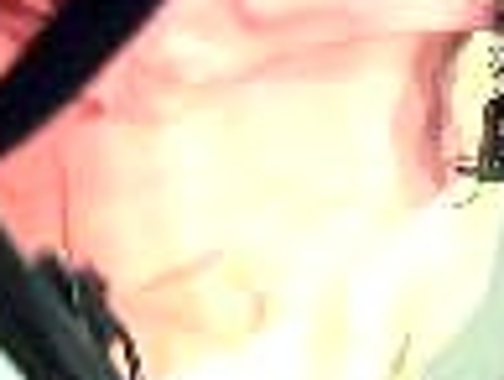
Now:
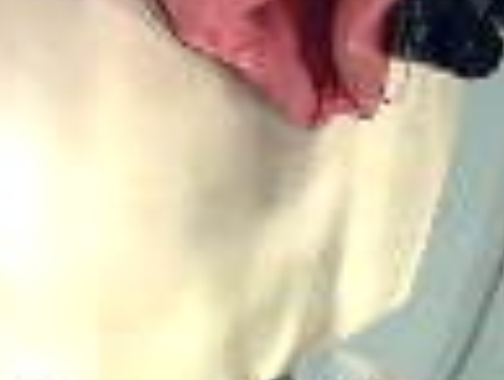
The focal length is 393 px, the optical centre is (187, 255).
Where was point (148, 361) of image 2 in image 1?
out of view
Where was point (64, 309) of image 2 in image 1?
out of view
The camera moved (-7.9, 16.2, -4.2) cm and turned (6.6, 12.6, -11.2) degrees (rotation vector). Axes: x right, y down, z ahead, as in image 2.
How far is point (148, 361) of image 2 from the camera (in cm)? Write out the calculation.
In image 1: out of view, so can't triangulate
Estimated depth ≈ 31.4 cm
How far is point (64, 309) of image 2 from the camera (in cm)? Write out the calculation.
In image 1: out of view, so can't triangulate
Estimated depth ≈ 24.4 cm
